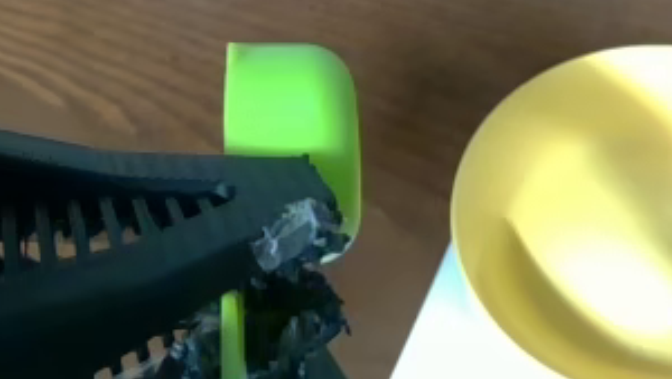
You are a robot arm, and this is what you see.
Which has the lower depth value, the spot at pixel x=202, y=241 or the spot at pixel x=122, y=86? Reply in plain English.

The nearer to the camera, of the spot at pixel x=202, y=241 and the spot at pixel x=122, y=86, is the spot at pixel x=202, y=241.

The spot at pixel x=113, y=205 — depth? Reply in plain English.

The z-distance from the camera to the spot at pixel x=113, y=205 is 10.6 centimeters.

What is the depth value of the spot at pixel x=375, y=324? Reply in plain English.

The spot at pixel x=375, y=324 sits 33.5 centimeters from the camera.

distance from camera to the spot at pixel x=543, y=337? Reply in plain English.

The spot at pixel x=543, y=337 lies at roughly 26.2 centimeters from the camera.

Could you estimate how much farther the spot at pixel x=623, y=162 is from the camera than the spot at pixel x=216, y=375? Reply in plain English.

Relative to the spot at pixel x=216, y=375, the spot at pixel x=623, y=162 is further back by 19.0 centimeters.

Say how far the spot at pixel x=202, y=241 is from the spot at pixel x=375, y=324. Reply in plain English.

Measured point to point, the spot at pixel x=202, y=241 and the spot at pixel x=375, y=324 are 24.6 centimeters apart.

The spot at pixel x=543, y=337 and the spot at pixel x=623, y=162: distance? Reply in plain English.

From the spot at pixel x=543, y=337 to the spot at pixel x=623, y=162 it is 7.2 centimeters.

